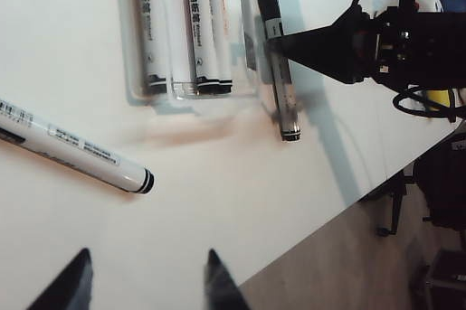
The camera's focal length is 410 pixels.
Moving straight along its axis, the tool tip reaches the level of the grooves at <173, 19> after 189 mm.
